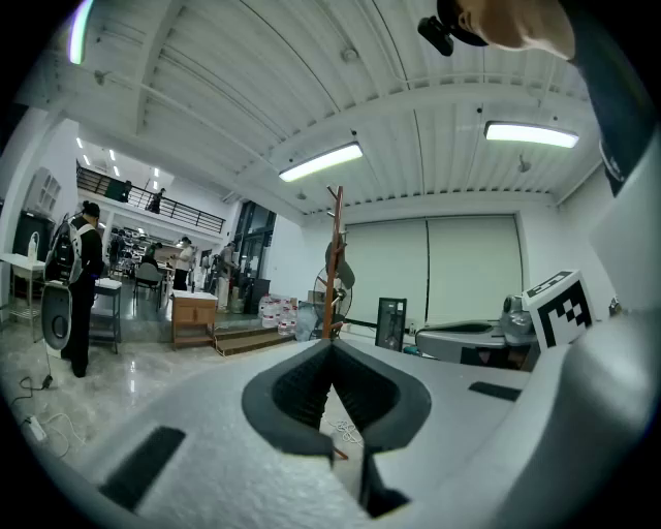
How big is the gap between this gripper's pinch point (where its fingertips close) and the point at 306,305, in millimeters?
2908

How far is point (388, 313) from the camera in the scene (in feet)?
6.678

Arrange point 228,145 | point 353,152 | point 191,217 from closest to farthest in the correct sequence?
point 353,152
point 228,145
point 191,217

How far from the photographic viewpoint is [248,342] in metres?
2.171

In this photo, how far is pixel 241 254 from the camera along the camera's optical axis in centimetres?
630.7

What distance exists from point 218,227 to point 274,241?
14.809 feet

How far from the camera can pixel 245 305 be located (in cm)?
335.3

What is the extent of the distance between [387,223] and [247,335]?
3451 mm

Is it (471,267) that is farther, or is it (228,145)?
(471,267)

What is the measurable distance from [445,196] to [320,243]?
278.0 cm

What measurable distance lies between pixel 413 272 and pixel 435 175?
1.707 m

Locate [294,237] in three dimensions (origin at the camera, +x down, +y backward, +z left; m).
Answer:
(-0.687, -4.171, 0.899)

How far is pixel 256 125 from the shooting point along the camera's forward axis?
1425 millimetres

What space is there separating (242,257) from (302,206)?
4.234 metres

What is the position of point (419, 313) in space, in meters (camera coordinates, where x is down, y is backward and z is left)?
(0.926, -2.489, -1.654)

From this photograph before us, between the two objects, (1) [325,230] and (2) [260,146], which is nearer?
(2) [260,146]

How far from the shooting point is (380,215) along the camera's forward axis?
3.006m

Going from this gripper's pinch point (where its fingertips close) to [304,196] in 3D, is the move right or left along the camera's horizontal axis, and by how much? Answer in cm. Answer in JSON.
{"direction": "left", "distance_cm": 40.4}

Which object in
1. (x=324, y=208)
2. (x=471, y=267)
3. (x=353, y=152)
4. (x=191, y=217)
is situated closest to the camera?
(x=353, y=152)

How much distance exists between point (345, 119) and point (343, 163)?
815 mm

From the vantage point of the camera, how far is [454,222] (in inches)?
93.57

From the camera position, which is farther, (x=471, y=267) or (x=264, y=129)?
(x=471, y=267)

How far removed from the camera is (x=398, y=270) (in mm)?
2850

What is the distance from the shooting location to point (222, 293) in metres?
2.964

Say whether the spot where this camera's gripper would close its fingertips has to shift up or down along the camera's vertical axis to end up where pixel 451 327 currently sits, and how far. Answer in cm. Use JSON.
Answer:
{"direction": "down", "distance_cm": 3.0}

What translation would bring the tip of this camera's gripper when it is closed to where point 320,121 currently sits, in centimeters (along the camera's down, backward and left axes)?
(-162.7, -127.6, 8.7)

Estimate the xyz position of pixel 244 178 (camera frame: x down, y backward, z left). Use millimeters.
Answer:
(-1458, -2321, 1446)
